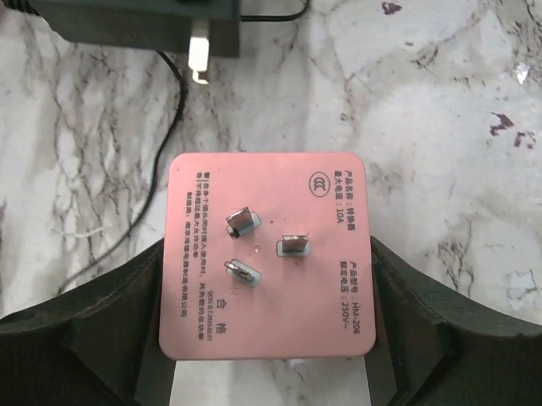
What's the actual width across the pink socket adapter? That'd be about 5.8 cm.
Work out how far the pink socket adapter is from the camera's viewpoint. Close to 11.1 cm.
